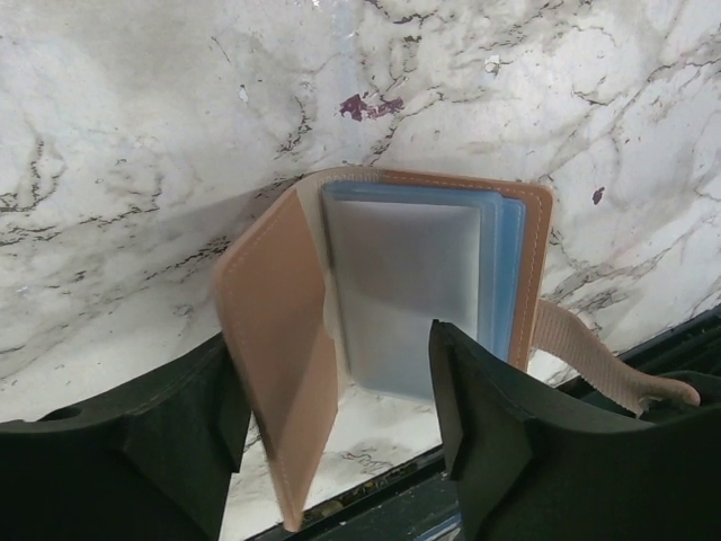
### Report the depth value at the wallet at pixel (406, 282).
16.0 cm

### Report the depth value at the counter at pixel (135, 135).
13.4 cm

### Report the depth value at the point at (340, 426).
23.2 cm

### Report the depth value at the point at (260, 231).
12.3 cm

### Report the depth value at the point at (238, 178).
15.3 cm

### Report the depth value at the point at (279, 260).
13.5 cm

